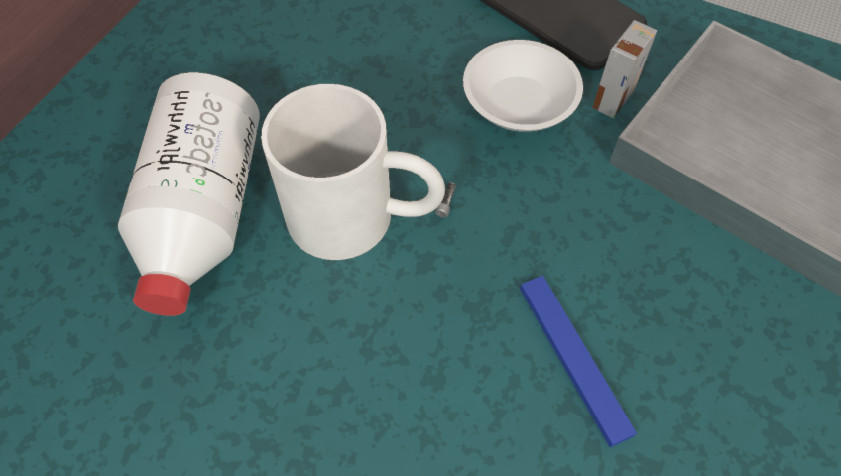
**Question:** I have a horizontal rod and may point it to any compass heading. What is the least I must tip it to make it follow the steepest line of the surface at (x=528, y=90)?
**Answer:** ~0°

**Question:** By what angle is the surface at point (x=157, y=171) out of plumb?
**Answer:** ~77°

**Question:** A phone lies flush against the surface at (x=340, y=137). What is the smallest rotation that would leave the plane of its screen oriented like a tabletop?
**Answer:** ~90°

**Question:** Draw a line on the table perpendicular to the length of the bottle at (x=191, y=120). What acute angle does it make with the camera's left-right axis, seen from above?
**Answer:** ~2°

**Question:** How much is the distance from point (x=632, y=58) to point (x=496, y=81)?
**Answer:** ~10 centimeters

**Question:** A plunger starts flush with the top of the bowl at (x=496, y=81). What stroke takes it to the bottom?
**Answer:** ~2 centimeters

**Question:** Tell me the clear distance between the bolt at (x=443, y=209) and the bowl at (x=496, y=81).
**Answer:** ~5 centimeters

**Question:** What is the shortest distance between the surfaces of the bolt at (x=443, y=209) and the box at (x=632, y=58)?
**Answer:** ~13 centimeters

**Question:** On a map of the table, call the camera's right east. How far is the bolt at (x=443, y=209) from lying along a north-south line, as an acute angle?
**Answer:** ~18°

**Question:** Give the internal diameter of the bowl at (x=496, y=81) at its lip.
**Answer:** ~8 centimeters

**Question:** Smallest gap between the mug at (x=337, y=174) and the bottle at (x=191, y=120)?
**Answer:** ~2 centimeters

